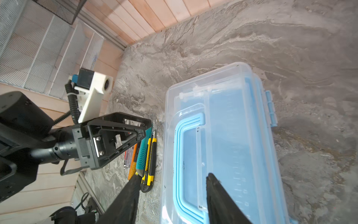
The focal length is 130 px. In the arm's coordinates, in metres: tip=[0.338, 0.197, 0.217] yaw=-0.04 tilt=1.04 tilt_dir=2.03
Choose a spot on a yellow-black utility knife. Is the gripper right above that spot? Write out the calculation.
Yellow-black utility knife: at (149, 161)
Spot straight below the gripper: (235, 170)
Gap right in the image ≈ -0.232 m
Gap up in the image ≈ 0.021 m
Image right, in the arm's axes = (cos(yaw), sin(yaw)) = (cos(-0.04), sin(-0.04)) = (0.999, -0.040)
Image up, in the arm's axes = (-sin(yaw), cos(yaw)) = (0.040, 0.999)
Move = gap right · image right + gap up · image up = -0.232 · (0.999, -0.040) + 0.021 · (0.040, 0.999) = (-0.231, 0.030) m
Goal = tip + move = (0.338, 0.197) + (-0.231, 0.030) = (0.107, 0.227) m
Length of the move = √((-0.231)² + 0.030²) = 0.233 m
Lined up (within 0.02 m)? 0.233 ≥ 0.02, so no
